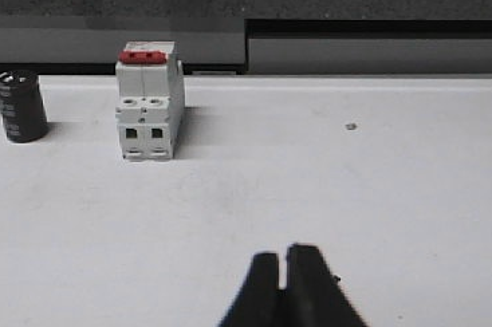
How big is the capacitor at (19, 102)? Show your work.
Actual span: about 5.3 cm
Edges: (13, 70), (28, 141)
Apparent span = sqrt((28 - 13)^2 + (141 - 70)^2) = 73 px
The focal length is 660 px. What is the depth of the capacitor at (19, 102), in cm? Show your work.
Depth = focal length * actual span / apparent span = 660 * 5.3 / 73 = 47.9 cm
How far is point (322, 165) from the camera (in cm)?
46.5
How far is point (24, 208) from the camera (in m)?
0.422
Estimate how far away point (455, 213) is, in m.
0.416
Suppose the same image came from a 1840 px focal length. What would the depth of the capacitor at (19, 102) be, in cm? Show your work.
Depth = focal length * actual span / apparent span = 1840 * 5.3 / 73 = 133.6 cm
